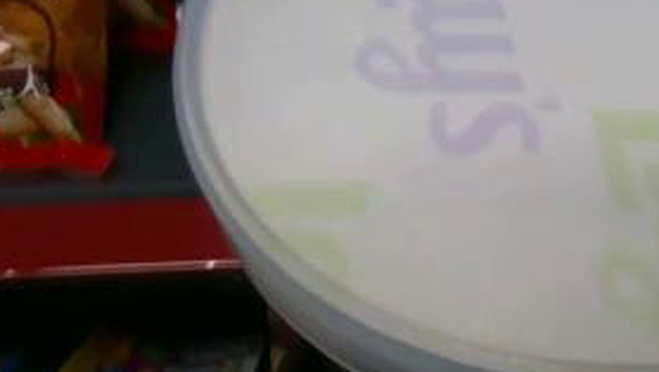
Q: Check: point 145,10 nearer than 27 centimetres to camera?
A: No.
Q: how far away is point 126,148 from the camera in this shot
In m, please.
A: About 0.471 metres.
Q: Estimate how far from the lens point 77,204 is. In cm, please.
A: About 43.7 centimetres.
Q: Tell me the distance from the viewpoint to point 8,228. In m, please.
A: About 0.447 metres.
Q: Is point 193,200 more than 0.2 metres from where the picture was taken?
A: Yes.
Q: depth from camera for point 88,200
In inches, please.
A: About 17.2 inches.
